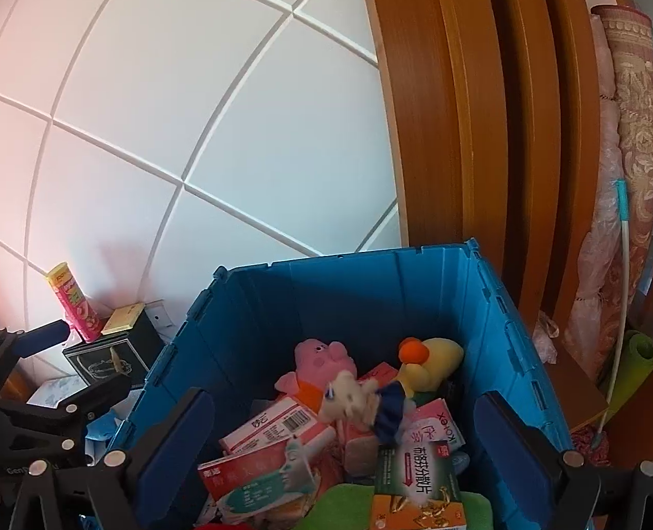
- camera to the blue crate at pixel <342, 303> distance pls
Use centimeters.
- Around 50.3 cm.
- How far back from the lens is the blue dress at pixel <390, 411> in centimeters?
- Around 34.3 cm.
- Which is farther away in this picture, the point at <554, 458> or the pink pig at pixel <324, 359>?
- The pink pig at pixel <324, 359>.
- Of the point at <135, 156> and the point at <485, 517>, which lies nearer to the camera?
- The point at <485, 517>.
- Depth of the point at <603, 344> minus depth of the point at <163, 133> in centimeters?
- Around 19.4 cm.
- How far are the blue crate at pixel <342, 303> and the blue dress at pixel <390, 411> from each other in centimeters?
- Around 20.2 cm.
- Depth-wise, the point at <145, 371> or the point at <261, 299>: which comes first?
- The point at <261, 299>.
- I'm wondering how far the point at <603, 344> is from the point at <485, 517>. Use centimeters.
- Around 98.7 cm.
